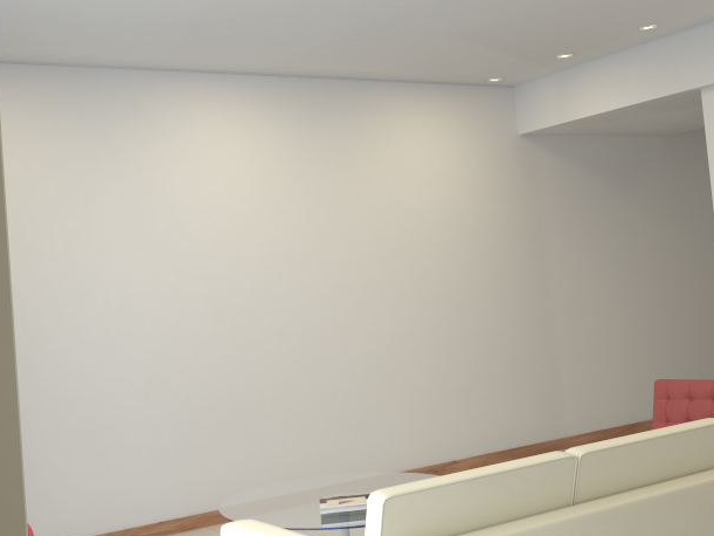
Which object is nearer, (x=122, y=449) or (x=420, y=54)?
(x=122, y=449)

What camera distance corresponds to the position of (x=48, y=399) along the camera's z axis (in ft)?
22.1

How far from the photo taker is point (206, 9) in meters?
5.91

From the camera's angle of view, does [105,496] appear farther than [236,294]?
No

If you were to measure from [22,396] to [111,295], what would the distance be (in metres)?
0.85

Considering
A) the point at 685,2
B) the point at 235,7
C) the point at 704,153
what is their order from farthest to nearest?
the point at 704,153 → the point at 685,2 → the point at 235,7

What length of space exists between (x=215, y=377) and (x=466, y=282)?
2358 mm

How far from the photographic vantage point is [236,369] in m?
7.44

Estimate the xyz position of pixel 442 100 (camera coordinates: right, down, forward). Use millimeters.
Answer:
(713, -1401, 8576)

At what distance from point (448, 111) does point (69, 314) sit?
3.55 m

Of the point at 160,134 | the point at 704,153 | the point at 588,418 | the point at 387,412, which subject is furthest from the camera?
the point at 704,153

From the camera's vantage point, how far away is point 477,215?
8.69 meters

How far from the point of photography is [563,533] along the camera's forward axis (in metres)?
3.31

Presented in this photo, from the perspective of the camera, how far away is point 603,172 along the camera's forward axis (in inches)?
374

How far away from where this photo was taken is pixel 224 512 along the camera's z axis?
5636 millimetres

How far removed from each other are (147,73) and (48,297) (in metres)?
1.70

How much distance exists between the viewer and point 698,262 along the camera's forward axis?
10116 mm

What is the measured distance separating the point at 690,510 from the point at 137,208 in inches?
180

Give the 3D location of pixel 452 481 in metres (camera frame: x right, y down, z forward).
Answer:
(0.29, 0.64, 3.15)

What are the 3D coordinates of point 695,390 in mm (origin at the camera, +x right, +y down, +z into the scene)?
(2015, 726, 6113)

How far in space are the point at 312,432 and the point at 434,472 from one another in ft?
3.79

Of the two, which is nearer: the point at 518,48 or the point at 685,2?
the point at 685,2

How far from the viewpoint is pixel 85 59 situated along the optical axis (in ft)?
22.4
